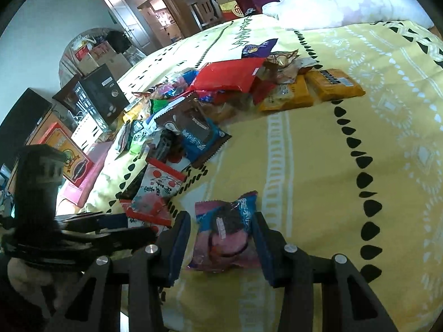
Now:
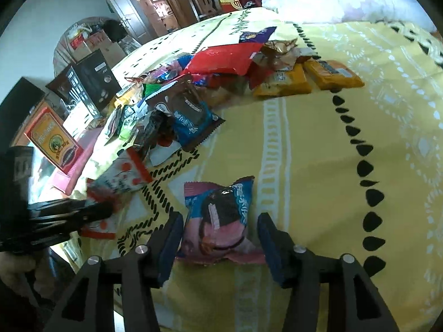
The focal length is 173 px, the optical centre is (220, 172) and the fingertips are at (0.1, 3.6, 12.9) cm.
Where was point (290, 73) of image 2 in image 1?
[293, 86]
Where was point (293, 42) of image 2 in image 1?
[294, 53]
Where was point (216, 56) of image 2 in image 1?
[220, 73]
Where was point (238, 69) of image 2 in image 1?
[242, 86]
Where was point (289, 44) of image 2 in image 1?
[291, 56]
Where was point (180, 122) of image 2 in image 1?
[188, 140]
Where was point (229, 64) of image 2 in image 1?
[233, 81]
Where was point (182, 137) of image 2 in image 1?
[191, 154]
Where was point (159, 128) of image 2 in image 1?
[170, 147]
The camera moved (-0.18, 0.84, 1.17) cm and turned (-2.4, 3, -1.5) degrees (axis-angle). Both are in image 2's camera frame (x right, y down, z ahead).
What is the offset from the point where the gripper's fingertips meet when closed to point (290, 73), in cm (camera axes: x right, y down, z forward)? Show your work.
In image 1: (293, 86)
Lens distortion: too large to triangulate
Depth by eye ≈ 19.6 cm
Right of the camera ≈ 9.7 cm
Down from the camera ≈ -13.6 cm
From the fingertips = (right, down, depth) - fingertips = (9.7, -13.6, 19.6) - (0.1, 3.6, 12.9) = (9.6, -17.2, 6.7) cm
Would closing now pinch that exact spot? no
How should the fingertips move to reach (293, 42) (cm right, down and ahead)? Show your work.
In image 1: (294, 53)
Lens distortion: too large to triangulate
Depth by eye ≈ 19.2 cm
Right of the camera ≈ 11.2 cm
Down from the camera ≈ -20.0 cm
From the fingertips = (right, down, depth) - fingertips = (11.2, -20.0, 19.2) - (0.1, 3.6, 12.9) = (11.1, -23.6, 6.3) cm
Would closing now pinch that exact spot? no
